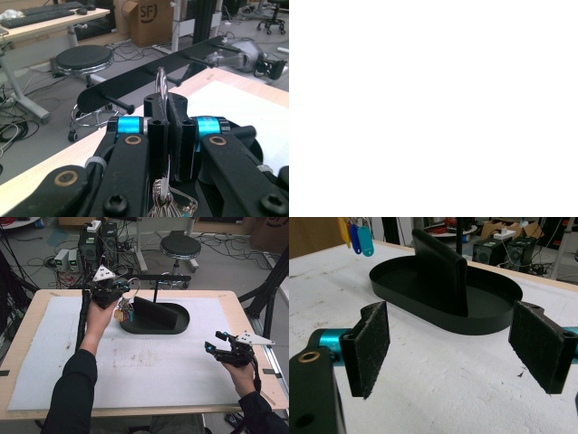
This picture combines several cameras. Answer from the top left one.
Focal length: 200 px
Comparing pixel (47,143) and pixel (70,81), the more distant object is pixel (70,81).
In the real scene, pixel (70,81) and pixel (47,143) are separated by 2.6 ft, point to point.
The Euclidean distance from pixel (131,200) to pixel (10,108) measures 6.2 ft.
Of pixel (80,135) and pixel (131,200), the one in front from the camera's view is pixel (131,200).
